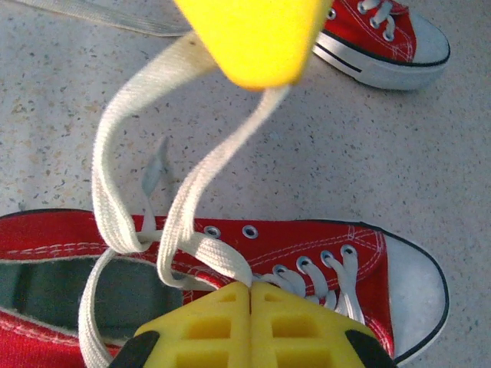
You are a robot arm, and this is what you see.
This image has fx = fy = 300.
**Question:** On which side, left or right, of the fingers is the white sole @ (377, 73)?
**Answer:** Right!

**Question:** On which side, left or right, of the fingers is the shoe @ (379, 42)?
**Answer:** Right!

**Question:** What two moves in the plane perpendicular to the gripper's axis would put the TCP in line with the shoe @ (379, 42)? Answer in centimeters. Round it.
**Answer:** Move the gripper 10cm right and 7cm up.

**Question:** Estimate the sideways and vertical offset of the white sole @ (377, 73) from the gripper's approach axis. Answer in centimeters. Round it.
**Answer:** Shift 11cm right and 5cm up.

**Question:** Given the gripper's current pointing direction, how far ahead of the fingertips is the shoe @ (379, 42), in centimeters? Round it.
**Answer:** Something like 20cm.

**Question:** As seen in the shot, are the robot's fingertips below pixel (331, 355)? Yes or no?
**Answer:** No.

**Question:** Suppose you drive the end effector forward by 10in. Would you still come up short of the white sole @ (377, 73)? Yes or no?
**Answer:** no

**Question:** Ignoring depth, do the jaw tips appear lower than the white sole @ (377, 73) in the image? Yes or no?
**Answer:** Yes.

